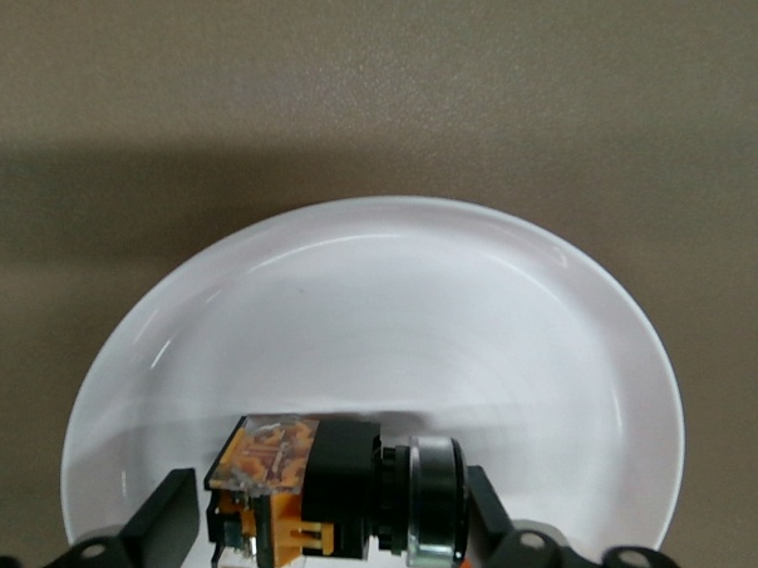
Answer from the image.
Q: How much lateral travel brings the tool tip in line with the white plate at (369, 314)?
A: Right 1.4 centimetres.
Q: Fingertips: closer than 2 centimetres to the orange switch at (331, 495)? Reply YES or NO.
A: NO.
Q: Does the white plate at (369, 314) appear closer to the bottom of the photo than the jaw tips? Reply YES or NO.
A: NO.
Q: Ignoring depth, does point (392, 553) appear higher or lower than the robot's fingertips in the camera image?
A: Lower.
